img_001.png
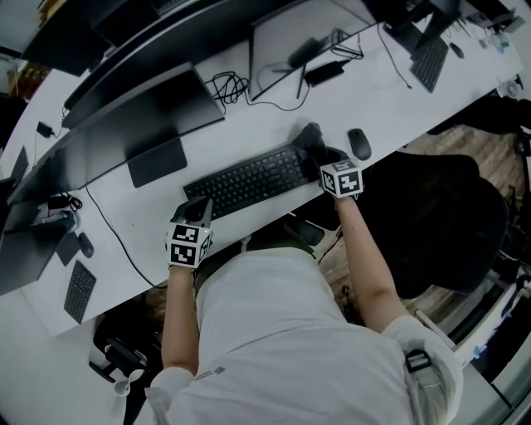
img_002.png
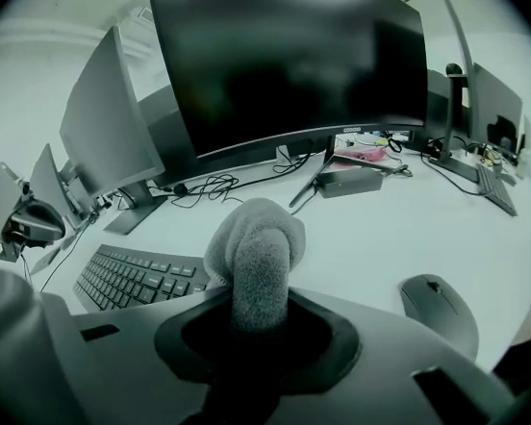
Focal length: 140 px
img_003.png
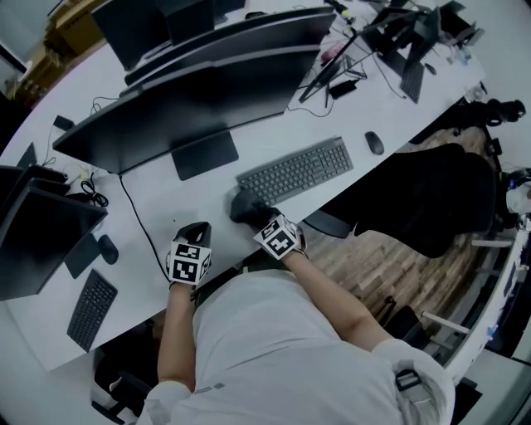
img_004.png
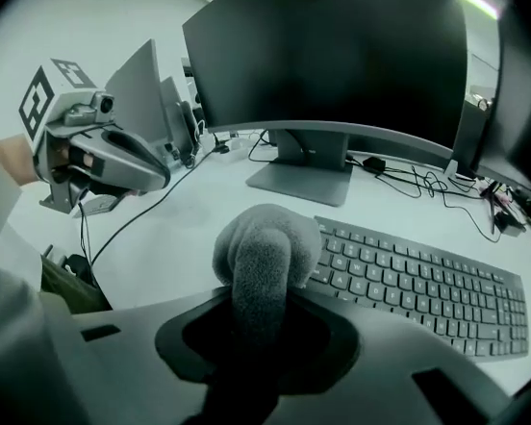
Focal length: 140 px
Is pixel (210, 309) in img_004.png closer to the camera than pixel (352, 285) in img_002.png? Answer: Yes.
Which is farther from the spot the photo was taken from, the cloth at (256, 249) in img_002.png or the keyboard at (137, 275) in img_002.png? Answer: keyboard
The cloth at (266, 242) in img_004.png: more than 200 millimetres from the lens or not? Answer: No.
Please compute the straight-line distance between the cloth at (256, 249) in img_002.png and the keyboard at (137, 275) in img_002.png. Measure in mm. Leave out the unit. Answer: 189
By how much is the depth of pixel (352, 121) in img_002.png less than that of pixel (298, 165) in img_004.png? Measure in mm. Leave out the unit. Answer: 114
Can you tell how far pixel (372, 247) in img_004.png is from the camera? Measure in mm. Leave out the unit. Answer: 147
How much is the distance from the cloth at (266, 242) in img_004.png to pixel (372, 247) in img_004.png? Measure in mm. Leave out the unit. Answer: 136
